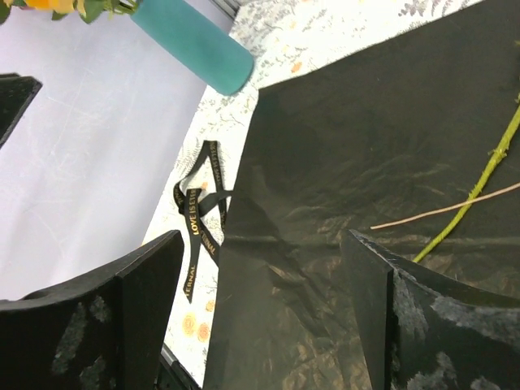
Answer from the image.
does moving the stem near (499, 153) to the black ribbon near (193, 209) mean bringing it closer to the camera or farther from the camera? -> farther
Please indicate whether the robot's gripper is to the left or right of the black ribbon near (193, 209) in the image. -> right
Relative to the black ribbon near (193, 209), tell me if the stem near (499, 153) is right or left in the image. -> right
